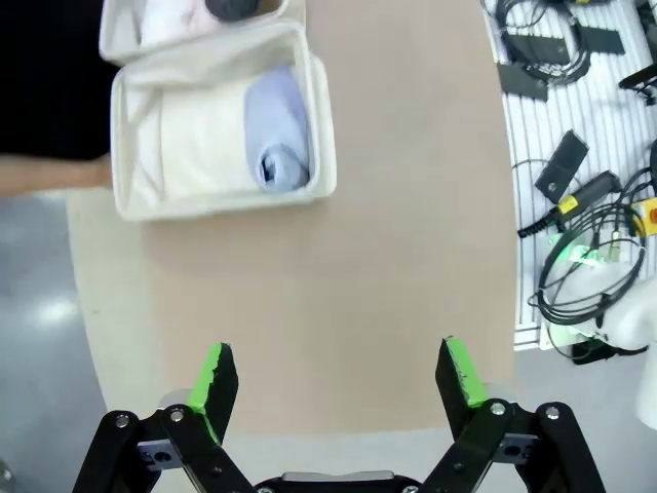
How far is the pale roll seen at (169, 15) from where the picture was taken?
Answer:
438 mm
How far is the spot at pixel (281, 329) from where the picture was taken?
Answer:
567 mm
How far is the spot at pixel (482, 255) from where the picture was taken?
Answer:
525 mm
